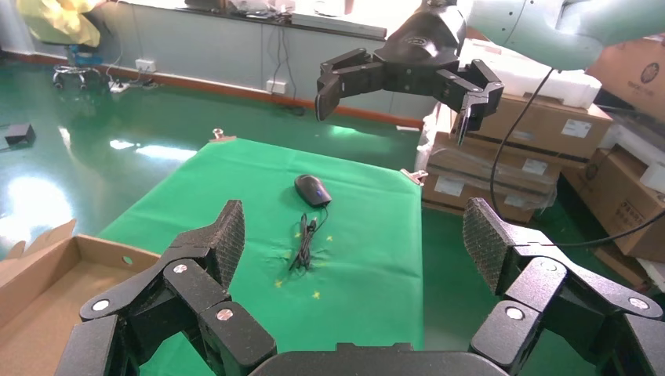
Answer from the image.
How much distance separates the camera from the mouse @ (314, 190)?
[a] 1.21 m
[b] 0.76 m
-> [b]
please estimate depth for the spot at pixel (183, 121)
[a] 0.95 m
[b] 0.56 m
[c] 2.71 m
[d] 1.60 m
-> [c]
What distance separates the spot at pixel (615, 135) from the camera?
[a] 1.15 m
[b] 5.18 m
[c] 3.13 m
[d] 1.90 m
-> [d]
From the camera, how far is the spot at pixel (116, 157)?
[a] 1.53 m
[b] 2.20 m
-> [b]
